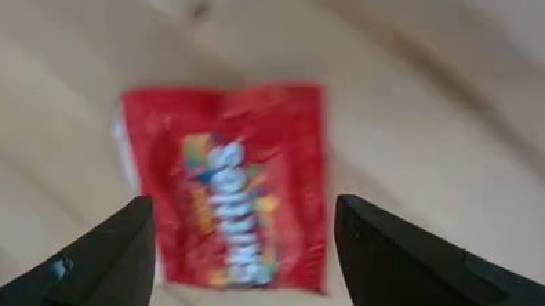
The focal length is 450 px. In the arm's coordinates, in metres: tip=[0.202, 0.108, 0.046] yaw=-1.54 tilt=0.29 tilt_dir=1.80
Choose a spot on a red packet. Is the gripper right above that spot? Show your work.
Red packet: pixel (224, 146)
Spot straight below the gripper: (286, 143)
Error right in the image ≈ -0.021 m
Error up in the image ≈ -0.003 m
Image right, in the arm's axes = (cos(yaw), sin(yaw)) = (cos(-1.54), sin(-1.54)) = (0.031, -1.000)
Image up, in the arm's axes = (-sin(yaw), cos(yaw)) = (1.000, 0.031)
Move = error right × image right + error up × image up = -0.021 × (0.031, -1.000) + (-0.003) × (1.000, 0.031) = (-0.004, 0.021) m
Goal = tip + move = (0.202, 0.108) + (-0.004, 0.021) = (0.198, 0.129) m
Length of the move = √((-0.004)² + 0.021²) = 0.021 m
Lined up (within 0.02 m)? 0.021 ≥ 0.02, so no
